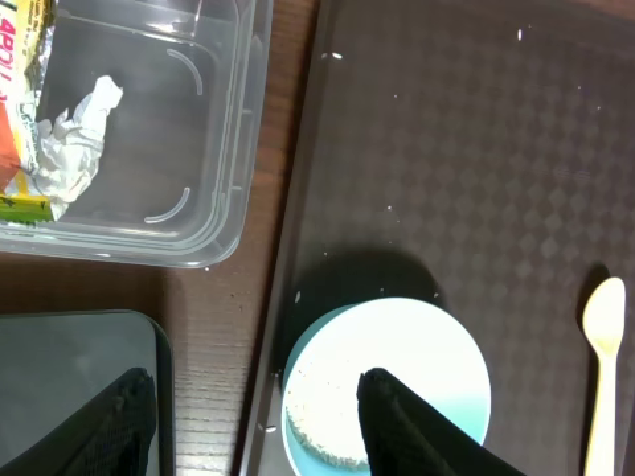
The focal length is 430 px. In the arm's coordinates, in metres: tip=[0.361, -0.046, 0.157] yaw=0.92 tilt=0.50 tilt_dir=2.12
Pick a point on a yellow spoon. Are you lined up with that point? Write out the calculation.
Yellow spoon: at (605, 304)
Going straight down, the gripper lands at: (197, 297)
Error right in the image ≈ 0.281 m
Error up in the image ≈ -0.009 m
Image right, in the arm's axes = (cos(yaw), sin(yaw)) = (cos(0.92), sin(0.92)) = (0.606, 0.796)
Image up, in the arm's axes = (-sin(yaw), cos(yaw)) = (-0.796, 0.606)
Move = error right × image right + error up × image up = 0.281 × (0.606, 0.796) + (-0.009) × (-0.796, 0.606) = (0.177, 0.218) m
Target = tip + move = (0.361, -0.046) + (0.177, 0.218) = (0.538, 0.172) m
Length of the move = √(0.177² + 0.218²) = 0.281 m
Lined up (within 0.02 m)? 0.281 ≥ 0.02, so no
